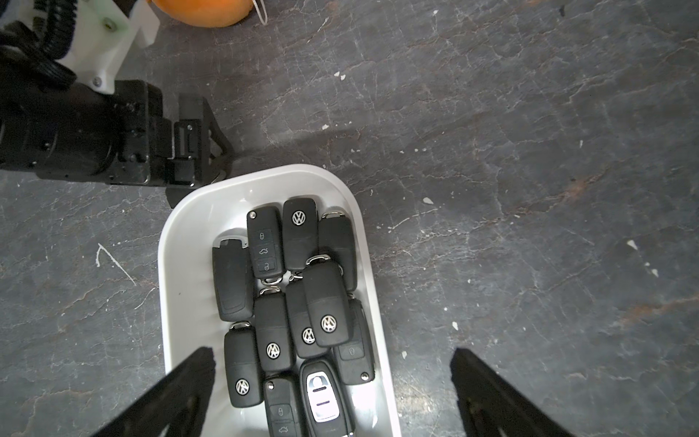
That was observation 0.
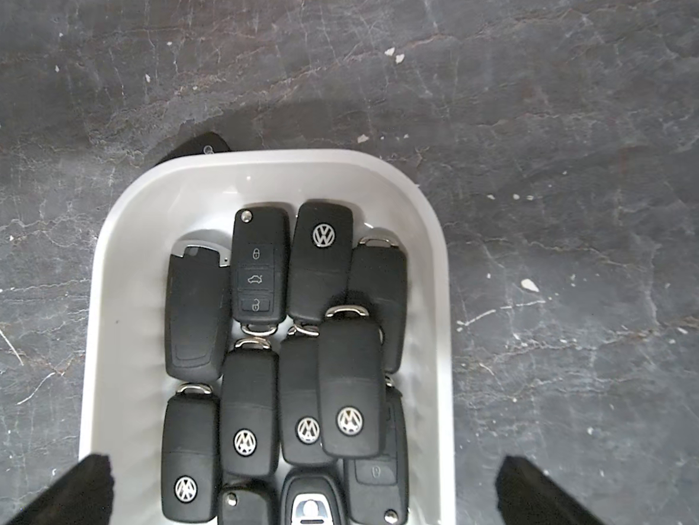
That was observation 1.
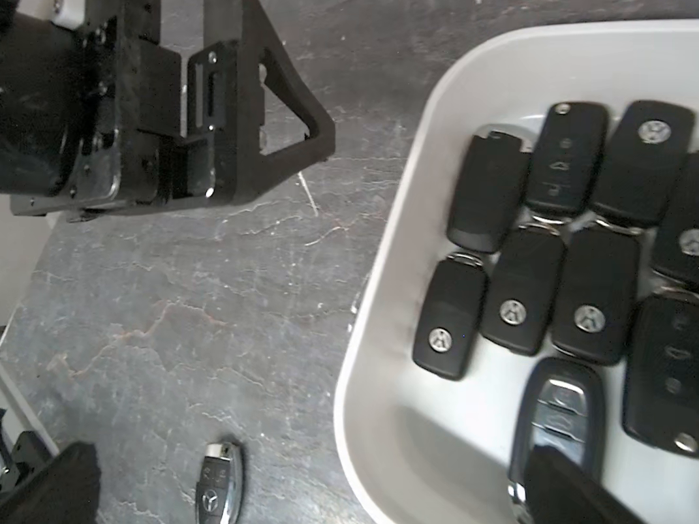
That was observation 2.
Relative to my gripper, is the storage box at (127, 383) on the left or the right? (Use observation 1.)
Left
